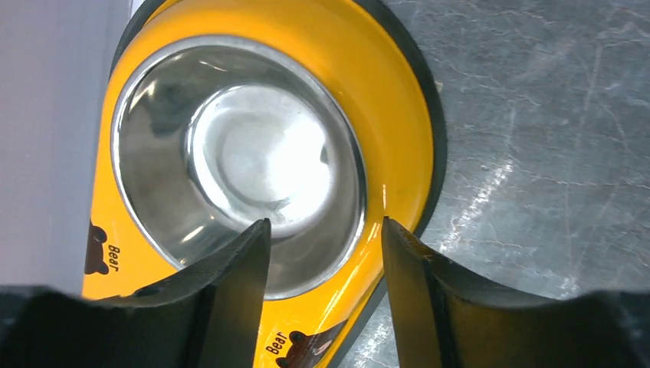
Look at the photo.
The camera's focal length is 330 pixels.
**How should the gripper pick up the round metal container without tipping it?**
Grip it gently by the rim and lift it slowly while keeping it level.

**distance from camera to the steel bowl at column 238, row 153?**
0.196 m

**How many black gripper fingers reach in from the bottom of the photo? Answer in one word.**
Two

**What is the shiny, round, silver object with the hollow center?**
A metal bowl

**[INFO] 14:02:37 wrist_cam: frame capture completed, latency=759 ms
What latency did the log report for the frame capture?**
The log reported a latency of 759 ms.

